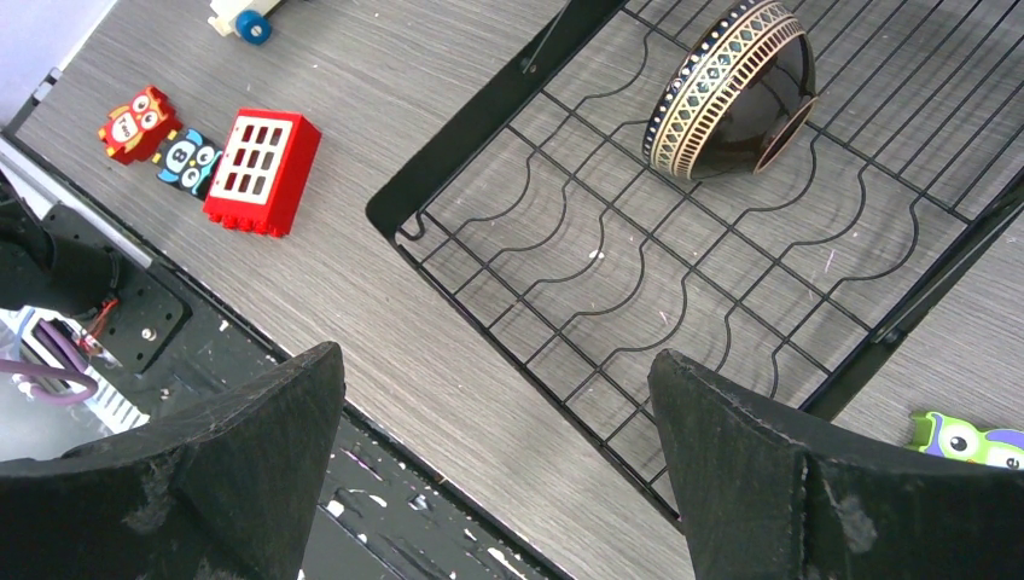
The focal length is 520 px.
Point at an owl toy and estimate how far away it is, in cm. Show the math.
Location: (144, 120)
Edge pixels: (105, 151), (171, 106)
Apparent span = sqrt((171 - 105)^2 + (151 - 106)^2) = 80 px
True span ≈ 7.3 cm
Depth = focal length * true span / apparent span = 520 * 7.3 / 80 = 47.5 cm
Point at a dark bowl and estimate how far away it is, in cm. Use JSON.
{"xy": [734, 108], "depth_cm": 27.6}
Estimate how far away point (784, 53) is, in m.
0.271
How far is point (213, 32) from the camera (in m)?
0.514
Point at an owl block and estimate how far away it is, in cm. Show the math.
Location: (186, 157)
Edge pixels: (174, 187), (200, 133)
Apparent span = sqrt((200 - 174)^2 + (187 - 133)^2) = 60 px
True span ≈ 5.3 cm
Depth = focal length * true span / apparent span = 520 * 5.3 / 60 = 45.9 cm
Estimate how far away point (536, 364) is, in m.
0.362
